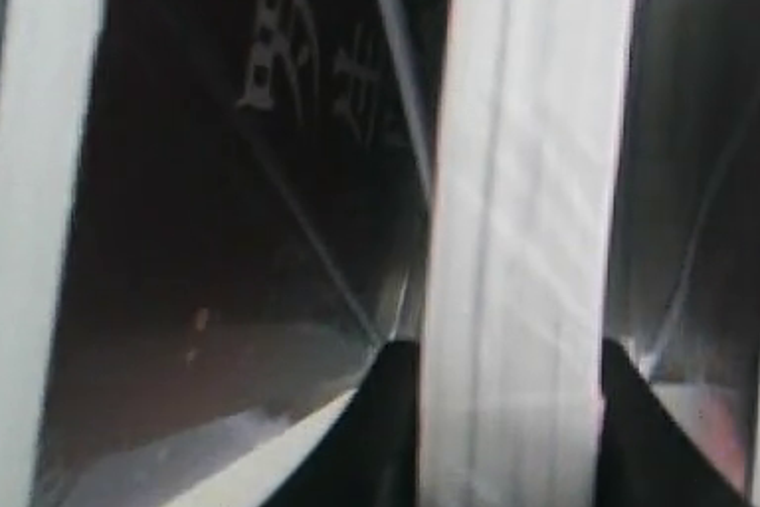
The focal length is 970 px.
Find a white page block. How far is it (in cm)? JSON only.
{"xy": [529, 113], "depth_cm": 8.8}
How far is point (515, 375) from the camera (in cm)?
8.7
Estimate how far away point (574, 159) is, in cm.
8.8
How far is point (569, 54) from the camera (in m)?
0.088
